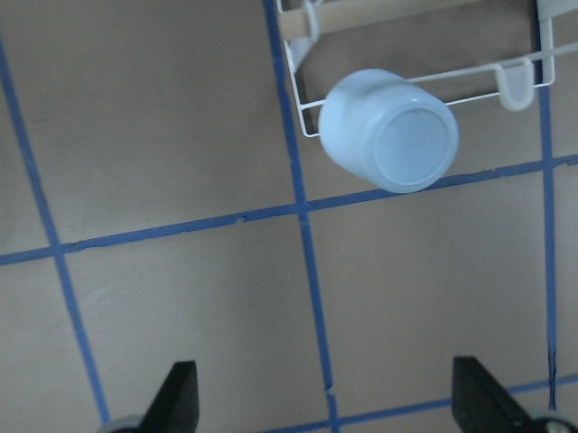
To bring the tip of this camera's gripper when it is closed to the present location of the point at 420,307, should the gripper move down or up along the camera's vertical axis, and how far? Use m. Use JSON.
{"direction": "down", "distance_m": 0.036}

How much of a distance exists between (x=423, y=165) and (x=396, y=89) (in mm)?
46

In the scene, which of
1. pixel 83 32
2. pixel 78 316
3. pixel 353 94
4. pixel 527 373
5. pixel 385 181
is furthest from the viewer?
pixel 527 373

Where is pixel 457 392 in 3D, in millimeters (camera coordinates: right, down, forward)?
(56, 59, 141)

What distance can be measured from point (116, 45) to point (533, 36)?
0.367 metres

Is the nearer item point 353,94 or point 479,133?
point 353,94

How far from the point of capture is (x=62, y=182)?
1.277ft

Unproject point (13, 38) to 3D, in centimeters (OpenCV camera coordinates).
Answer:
(-24.0, -15.4, 35.9)

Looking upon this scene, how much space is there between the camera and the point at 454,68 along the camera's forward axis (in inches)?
14.85

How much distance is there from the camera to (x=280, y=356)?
1.437 feet

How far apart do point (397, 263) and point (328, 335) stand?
103mm

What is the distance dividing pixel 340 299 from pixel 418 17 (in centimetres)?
27.2

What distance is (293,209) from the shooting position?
40.3 centimetres

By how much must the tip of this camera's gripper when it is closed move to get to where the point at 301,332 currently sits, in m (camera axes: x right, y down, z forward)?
(-0.001, 0.062, 0.273)

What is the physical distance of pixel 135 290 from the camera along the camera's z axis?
41.5 cm

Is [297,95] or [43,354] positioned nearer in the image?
[297,95]

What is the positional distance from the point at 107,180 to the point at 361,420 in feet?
1.195

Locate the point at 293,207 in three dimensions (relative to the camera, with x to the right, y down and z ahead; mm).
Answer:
(3, -9, 402)

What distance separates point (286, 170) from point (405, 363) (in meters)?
0.242

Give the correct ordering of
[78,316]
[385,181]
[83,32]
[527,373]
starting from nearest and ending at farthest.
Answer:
[385,181]
[83,32]
[78,316]
[527,373]

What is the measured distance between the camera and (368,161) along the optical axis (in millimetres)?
238

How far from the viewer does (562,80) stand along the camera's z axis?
383mm

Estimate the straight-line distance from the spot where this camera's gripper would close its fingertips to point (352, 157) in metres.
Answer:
0.134

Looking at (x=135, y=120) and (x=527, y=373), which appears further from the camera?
(x=527, y=373)

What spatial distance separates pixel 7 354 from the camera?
0.427 m

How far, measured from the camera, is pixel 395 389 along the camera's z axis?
452 mm

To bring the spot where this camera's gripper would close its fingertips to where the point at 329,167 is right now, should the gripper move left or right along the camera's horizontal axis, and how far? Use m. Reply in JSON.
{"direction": "right", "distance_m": 0.024}
